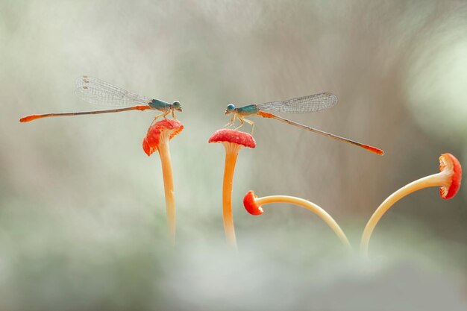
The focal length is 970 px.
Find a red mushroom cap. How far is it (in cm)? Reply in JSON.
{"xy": [454, 175], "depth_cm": 17.9}
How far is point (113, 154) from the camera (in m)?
0.238
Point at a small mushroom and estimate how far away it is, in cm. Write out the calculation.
Pixel: (162, 145)
Edge pixels: (160, 121), (172, 241)
Apparent size = sqrt((172 - 160)^2 + (241 - 121)^2) = 121 px
Actual size: about 2.2 cm
Depth = focal length * actual size / apparent size = 970 * 2.2 / 121 = 17.6 cm
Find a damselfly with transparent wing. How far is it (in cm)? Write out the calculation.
Pixel: (113, 99)
Edge pixels: (21, 118), (179, 102)
Apparent size = sqrt((179 - 21)^2 + (118 - 102)^2) = 159 px
Actual size: about 3.5 cm
Depth = focal length * actual size / apparent size = 970 * 3.5 / 159 = 21.4 cm
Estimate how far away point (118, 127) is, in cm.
24.8
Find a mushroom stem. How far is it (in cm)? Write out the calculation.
Pixel: (228, 192)
Edge pixels: (228, 242), (230, 142)
Apparent size = sqrt((230 - 228)^2 + (242 - 142)^2) = 100 px
Actual size: about 1.8 cm
Depth = focal length * actual size / apparent size = 970 * 1.8 / 100 = 17.5 cm
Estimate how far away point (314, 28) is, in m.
0.261
